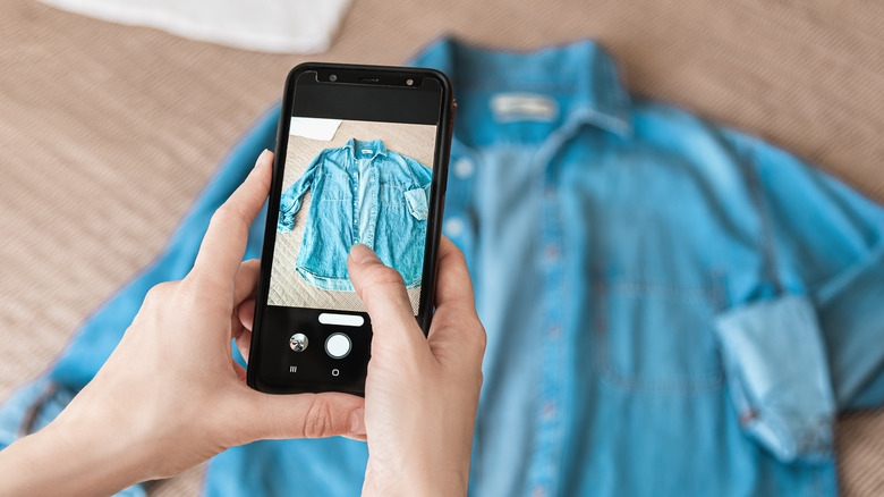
depth at the smartphone (inches): 15
viewer distance to the black phone case (inches): 15
more distant of the shirt collar @ (541, 77) / the shirt cuff @ (780, 377): shirt collar
spatial distance the shirt cuff @ (780, 377) to the smartphone @ (340, 205) (inches): 13
Euclidean distance the shirt collar @ (541, 77) to the shirt sleeve @ (807, 309) (inches): 11
straight-line distance point (431, 300) to the black phone case @ (278, 190) (inches): 4
the shirt sleeve @ (807, 309) range from camera (inches): 22
